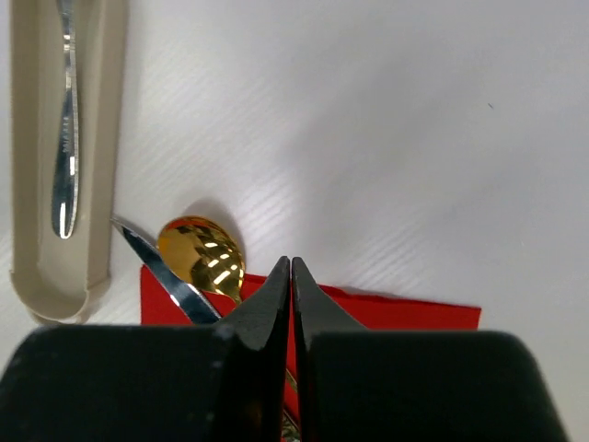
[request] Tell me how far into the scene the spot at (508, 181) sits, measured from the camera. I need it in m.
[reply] It's roughly 0.180 m from the lens.
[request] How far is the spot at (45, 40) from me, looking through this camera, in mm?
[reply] Estimated at 184 mm.
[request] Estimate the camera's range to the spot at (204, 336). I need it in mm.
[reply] Maybe 34 mm.
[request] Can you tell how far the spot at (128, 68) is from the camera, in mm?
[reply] That's 186 mm.
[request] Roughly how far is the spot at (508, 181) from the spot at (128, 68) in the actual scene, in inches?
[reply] I'd say 8.0 in.
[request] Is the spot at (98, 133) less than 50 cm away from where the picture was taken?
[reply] yes
